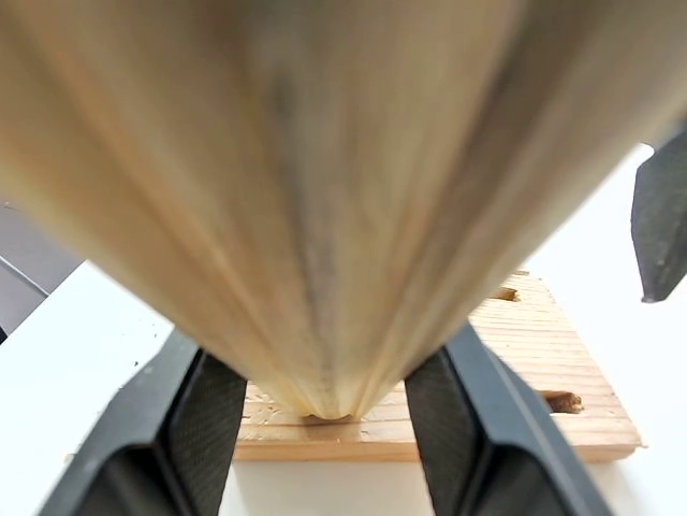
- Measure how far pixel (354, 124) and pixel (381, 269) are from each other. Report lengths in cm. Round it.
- 2cm
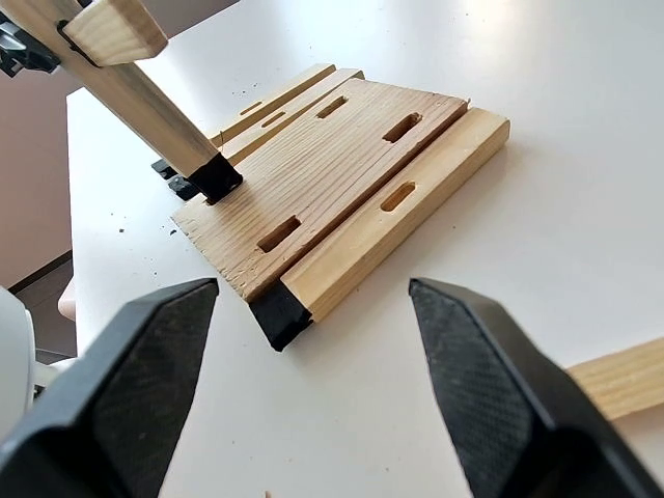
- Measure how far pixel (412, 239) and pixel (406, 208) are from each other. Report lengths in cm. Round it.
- 2cm
